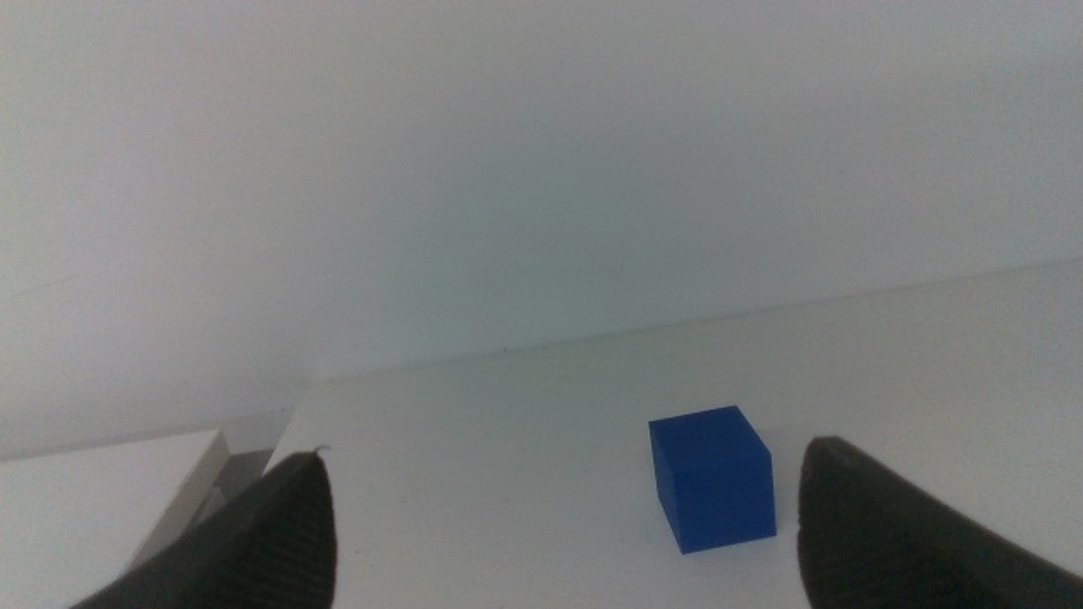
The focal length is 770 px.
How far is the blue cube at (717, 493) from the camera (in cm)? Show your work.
Actual span ≈ 6.9 cm
Opposite edges: (702, 411), (728, 545)
Span in pixels = √((728 − 702)² + (545 − 411)²) = 136 px
Depth = focal length × actual span ÷ span in pixels = 770 × 6.9 ÷ 136 = 39.1 cm
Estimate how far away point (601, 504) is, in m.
0.445
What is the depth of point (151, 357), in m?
0.646
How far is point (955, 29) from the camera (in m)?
0.567
